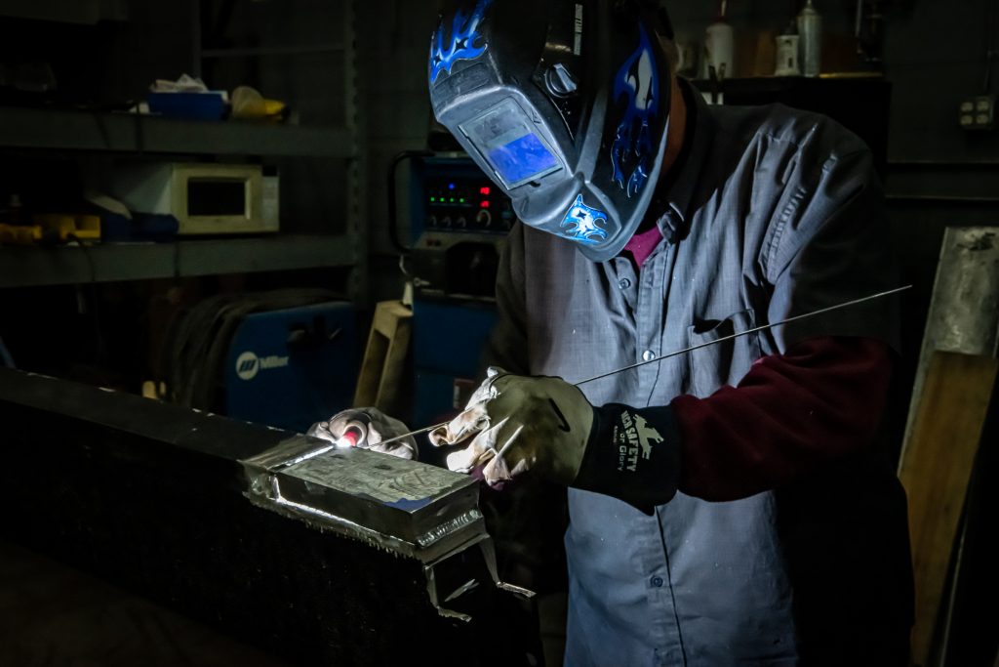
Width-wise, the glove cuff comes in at 0.12m.
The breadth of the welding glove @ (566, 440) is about 0.11m.
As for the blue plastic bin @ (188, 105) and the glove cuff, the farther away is the blue plastic bin.
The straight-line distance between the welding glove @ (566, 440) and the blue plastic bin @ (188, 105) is 2.74m.
